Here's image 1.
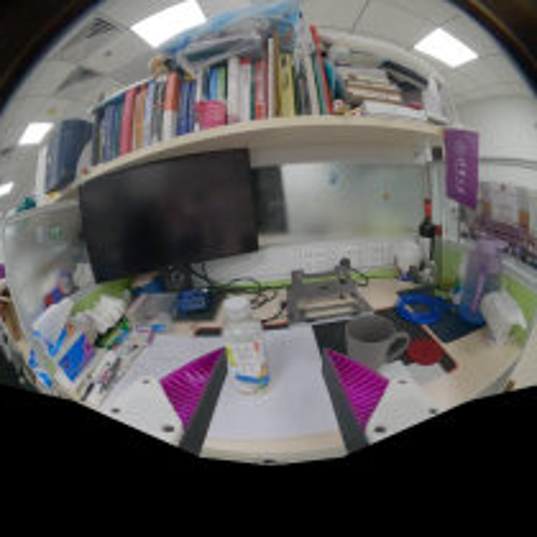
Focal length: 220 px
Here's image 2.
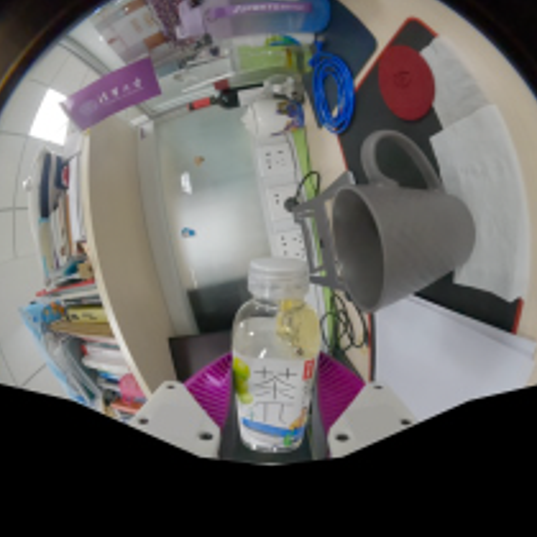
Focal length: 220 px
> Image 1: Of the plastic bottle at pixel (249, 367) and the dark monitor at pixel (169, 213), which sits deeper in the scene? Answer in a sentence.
Given the plastic bottle at pixel (249, 367) and the dark monitor at pixel (169, 213), the farther one from the lens is the dark monitor.
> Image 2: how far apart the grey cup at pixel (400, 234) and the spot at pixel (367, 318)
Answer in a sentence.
distance from the grey cup at pixel (400, 234) to the spot at pixel (367, 318) is roughly 0.325 m
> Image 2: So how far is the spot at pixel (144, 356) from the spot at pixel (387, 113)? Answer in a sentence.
Going straight from the spot at pixel (144, 356) to the spot at pixel (387, 113) covers 0.594 m.
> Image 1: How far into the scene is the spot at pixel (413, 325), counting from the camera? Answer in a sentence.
The z-distance from the camera to the spot at pixel (413, 325) is 0.448 m.
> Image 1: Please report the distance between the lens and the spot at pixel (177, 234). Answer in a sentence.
The spot at pixel (177, 234) has a depth from the camera of 0.610 m.
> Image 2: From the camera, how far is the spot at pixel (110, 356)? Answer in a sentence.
The scene depth at the spot at pixel (110, 356) is 0.422 m.
